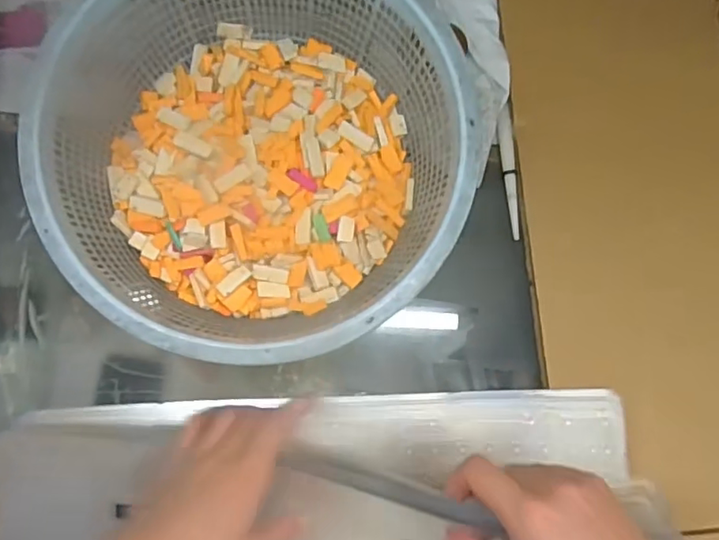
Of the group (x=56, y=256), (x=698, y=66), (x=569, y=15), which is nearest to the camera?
(x=56, y=256)

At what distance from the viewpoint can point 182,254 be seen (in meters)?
0.377

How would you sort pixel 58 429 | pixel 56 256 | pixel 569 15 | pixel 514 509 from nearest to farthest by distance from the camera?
pixel 514 509 → pixel 56 256 → pixel 58 429 → pixel 569 15

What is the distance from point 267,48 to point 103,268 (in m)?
0.200

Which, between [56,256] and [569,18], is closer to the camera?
[56,256]

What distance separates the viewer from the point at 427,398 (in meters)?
0.409

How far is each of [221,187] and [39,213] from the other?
112 mm

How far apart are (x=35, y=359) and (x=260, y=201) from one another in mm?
343

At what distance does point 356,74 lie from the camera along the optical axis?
0.420 m

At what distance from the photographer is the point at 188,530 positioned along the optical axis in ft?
0.970

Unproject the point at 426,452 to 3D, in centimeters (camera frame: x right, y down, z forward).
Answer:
(4.6, 12.9, 40.1)

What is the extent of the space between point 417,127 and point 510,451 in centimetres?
23.5

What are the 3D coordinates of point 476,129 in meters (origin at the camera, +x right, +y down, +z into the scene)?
(0.067, -0.082, 0.338)

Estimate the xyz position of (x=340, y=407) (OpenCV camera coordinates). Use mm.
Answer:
(-14, 97, 396)

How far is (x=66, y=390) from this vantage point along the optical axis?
0.606 metres

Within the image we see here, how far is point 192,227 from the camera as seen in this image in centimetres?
37.1

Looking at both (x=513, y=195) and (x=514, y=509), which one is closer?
(x=514, y=509)

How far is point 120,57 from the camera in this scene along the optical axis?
370 millimetres

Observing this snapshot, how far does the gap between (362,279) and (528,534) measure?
18.9cm

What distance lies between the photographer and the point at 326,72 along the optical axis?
16.30 inches

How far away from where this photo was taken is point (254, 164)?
1.242ft

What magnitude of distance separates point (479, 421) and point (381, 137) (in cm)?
21.3

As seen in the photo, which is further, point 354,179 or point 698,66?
point 698,66
